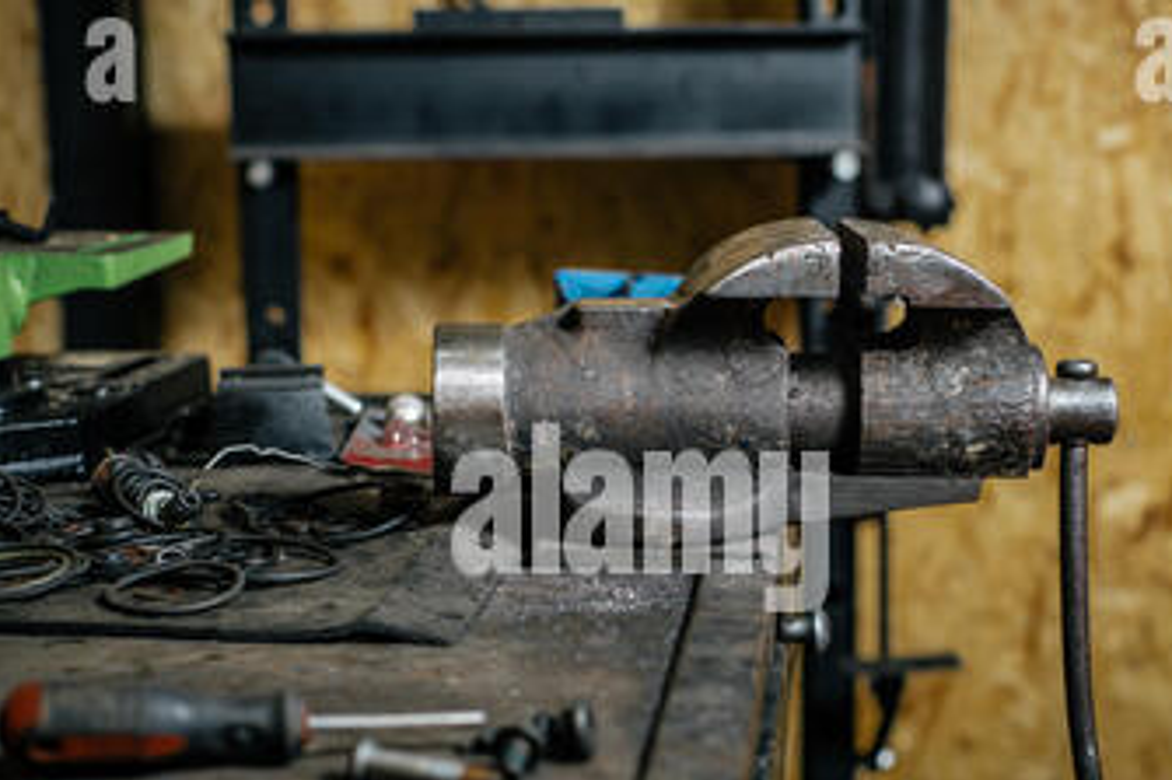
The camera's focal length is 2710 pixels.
viewer distance to the rusty metal vise at [806, 400]: 4.7 feet.
closer to viewer the metal rod at [1079, 634] vs the red handled screwdriver at [180, 725]: The red handled screwdriver.
nearer item, the spot at [739, 459] vs the spot at [8, 134]: The spot at [739, 459].
the spot at [935, 445] depth: 4.6 feet.
real distance the red handled screwdriver at [180, 725] to the spot at [935, 445]: 1.5 feet.
the spot at [435, 68] observed depth: 6.1 feet.
